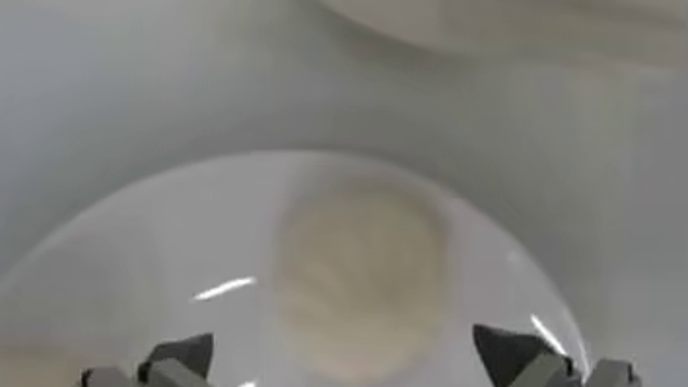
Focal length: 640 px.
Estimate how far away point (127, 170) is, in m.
0.283
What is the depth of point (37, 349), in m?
0.255
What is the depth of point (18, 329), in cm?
25.3
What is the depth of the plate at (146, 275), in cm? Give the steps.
Physical size ≈ 23.7 cm
Edges: (4, 276), (547, 276)
Size in the image = 547 − 4 = 543 px
Depth = focal length × physical size / size in the image = 640 × 23.7 / 543 = 27.9 cm
